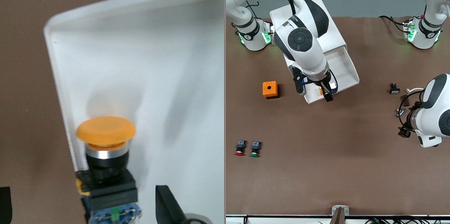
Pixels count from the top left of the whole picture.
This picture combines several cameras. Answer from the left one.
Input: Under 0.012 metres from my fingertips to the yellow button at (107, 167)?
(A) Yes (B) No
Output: B
